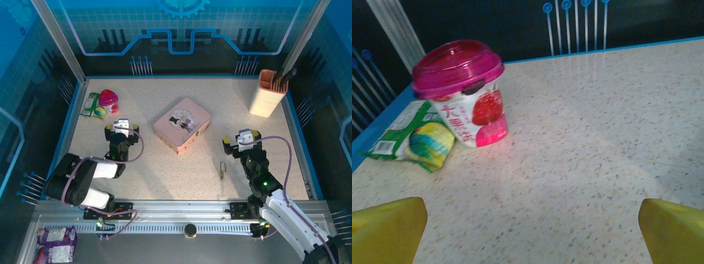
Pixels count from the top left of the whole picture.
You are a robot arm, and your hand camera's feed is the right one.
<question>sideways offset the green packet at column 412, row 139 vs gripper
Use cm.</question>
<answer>Left by 15.2 centimeters.</answer>
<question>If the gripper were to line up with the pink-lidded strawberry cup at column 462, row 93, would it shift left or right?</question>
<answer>Left.</answer>
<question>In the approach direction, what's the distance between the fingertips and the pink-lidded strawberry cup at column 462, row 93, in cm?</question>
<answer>13.9 centimeters.</answer>
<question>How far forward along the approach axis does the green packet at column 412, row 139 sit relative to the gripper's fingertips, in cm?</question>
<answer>16.7 centimeters.</answer>
